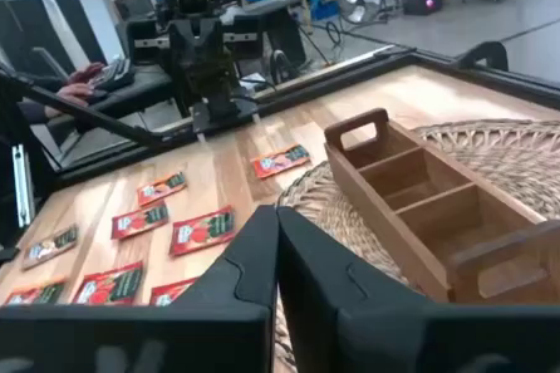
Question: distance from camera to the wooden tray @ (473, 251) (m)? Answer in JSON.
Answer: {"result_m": 0.225}

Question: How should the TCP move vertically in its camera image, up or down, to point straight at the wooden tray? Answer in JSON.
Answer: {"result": "down"}

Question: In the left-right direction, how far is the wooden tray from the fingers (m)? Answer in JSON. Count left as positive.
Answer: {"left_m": -0.122}

